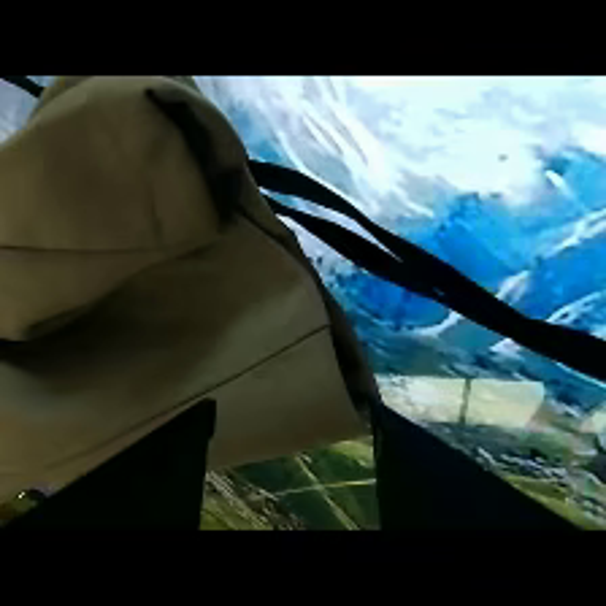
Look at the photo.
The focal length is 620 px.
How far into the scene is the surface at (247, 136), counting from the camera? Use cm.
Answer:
roughly 23.3cm
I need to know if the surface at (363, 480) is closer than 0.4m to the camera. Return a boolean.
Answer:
true
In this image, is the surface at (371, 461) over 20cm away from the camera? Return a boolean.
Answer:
true
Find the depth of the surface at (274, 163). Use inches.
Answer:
roughly 9.1in
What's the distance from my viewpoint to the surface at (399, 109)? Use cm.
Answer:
roughly 20.8cm
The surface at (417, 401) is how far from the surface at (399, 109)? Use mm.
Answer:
roughly 109mm
